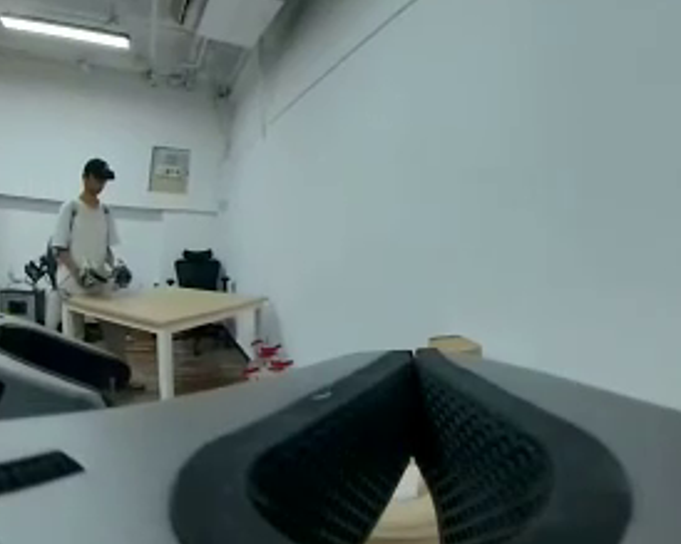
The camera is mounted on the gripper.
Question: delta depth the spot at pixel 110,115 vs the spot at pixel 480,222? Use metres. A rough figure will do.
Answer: 3.2

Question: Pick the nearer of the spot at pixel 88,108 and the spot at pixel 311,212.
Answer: spot at pixel 311,212

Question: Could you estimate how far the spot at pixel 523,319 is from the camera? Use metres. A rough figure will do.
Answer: 0.9

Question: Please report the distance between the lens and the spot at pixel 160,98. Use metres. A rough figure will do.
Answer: 4.5

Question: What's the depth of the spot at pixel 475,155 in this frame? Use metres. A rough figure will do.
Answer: 1.0

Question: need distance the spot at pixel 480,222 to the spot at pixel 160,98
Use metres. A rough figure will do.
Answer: 4.9

